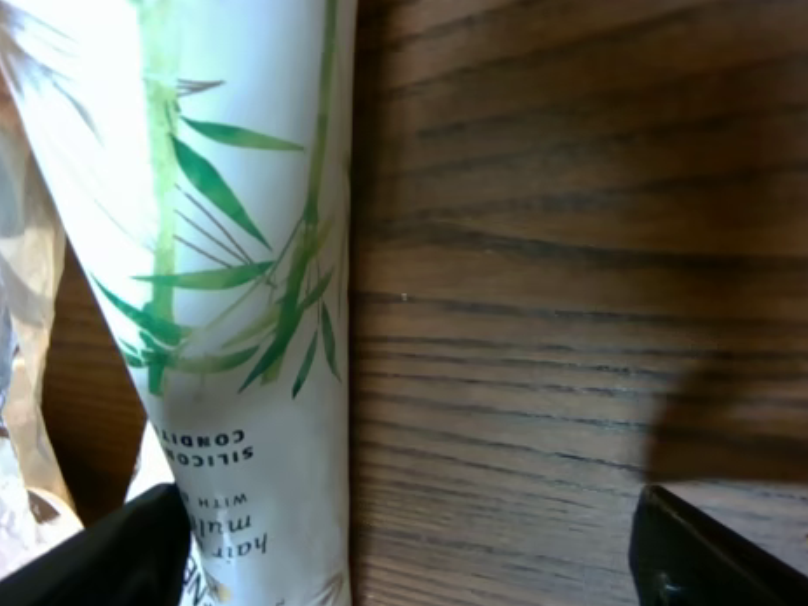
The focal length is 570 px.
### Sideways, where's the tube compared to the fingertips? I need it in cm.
I'd say 2.7cm left.

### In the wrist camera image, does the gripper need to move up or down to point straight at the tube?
Up, in the image.

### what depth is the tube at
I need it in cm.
6.7cm or so.

